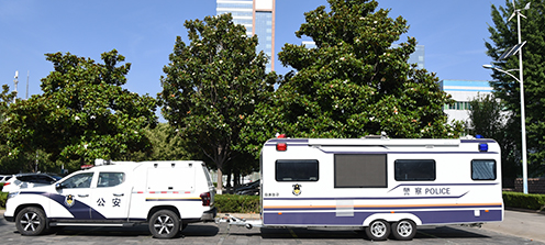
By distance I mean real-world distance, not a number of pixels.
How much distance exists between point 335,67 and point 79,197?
11.4 metres

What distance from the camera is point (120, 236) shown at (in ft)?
38.6

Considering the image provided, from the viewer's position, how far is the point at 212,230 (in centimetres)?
1338

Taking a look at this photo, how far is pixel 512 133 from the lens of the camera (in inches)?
1151

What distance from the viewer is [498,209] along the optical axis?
11.9 m

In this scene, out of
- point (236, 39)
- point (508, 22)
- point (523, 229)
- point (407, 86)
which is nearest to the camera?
point (523, 229)

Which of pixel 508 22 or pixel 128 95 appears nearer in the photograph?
pixel 128 95

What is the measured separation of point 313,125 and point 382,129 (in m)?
2.91

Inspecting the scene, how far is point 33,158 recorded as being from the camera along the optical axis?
4284cm

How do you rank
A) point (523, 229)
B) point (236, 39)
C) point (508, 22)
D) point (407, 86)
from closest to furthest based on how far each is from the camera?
1. point (523, 229)
2. point (407, 86)
3. point (236, 39)
4. point (508, 22)

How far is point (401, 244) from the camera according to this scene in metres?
11.1

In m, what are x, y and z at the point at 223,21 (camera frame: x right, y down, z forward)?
(-2.84, -5.85, 24.09)

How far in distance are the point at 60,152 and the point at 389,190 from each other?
15.3 metres

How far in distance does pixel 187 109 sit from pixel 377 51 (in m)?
11.8

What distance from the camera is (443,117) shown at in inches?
755

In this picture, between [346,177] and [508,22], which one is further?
[508,22]

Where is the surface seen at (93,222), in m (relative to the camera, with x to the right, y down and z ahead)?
(-4.95, 2.77, 11.35)

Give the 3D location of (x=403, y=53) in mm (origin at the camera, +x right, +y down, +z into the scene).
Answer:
(6157, -3249, 19793)

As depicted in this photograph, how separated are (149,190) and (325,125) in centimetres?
870

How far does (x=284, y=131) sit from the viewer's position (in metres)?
19.6

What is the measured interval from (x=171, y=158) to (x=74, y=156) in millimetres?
23388

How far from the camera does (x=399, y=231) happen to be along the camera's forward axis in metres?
11.6

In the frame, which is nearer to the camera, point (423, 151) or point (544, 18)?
point (423, 151)
